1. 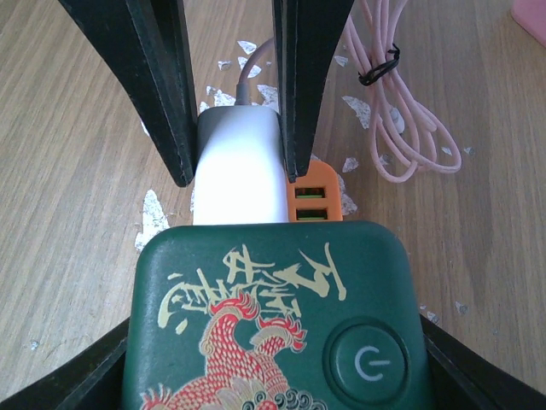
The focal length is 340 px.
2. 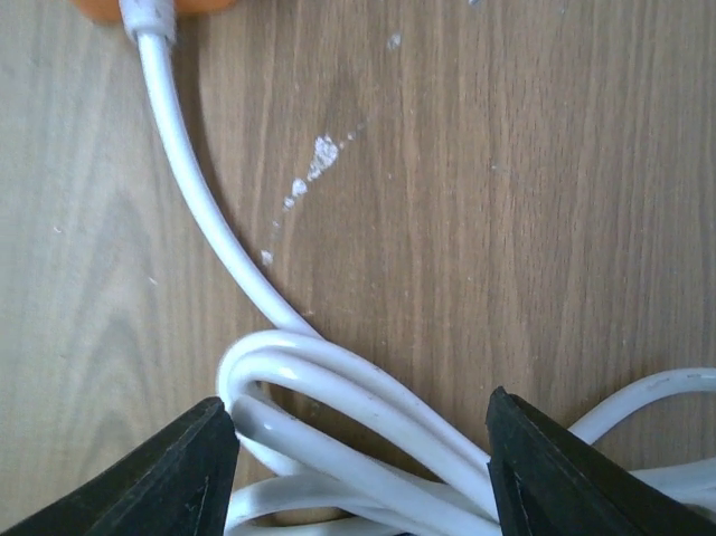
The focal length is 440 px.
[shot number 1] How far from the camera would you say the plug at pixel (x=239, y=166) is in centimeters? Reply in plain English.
It's roughly 9.1cm from the lens.

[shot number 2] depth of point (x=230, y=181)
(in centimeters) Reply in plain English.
About 13.1cm from the camera.

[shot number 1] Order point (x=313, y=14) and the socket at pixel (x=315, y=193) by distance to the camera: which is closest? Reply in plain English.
Point (x=313, y=14), by the look of it.

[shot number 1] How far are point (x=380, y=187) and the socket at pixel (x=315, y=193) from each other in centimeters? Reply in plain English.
About 5.2cm apart.

